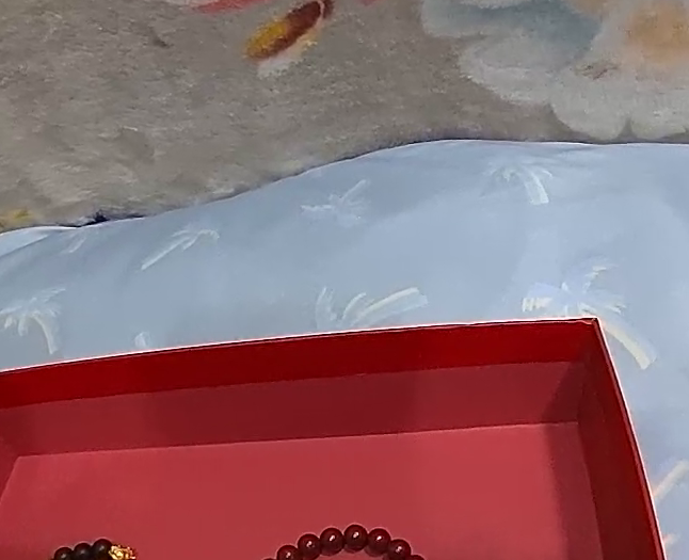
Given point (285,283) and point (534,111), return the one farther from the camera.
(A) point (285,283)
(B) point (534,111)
(B)
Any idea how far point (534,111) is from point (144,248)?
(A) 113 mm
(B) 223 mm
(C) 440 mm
(B)
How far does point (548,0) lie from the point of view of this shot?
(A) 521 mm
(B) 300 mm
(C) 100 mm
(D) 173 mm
(B)
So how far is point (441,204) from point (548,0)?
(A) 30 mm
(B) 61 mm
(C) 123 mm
(C)
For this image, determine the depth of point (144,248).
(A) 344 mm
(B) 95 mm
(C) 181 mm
(A)
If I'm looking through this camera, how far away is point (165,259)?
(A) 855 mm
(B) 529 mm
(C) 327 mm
(C)
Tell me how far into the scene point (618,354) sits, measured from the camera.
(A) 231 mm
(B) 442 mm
(A)
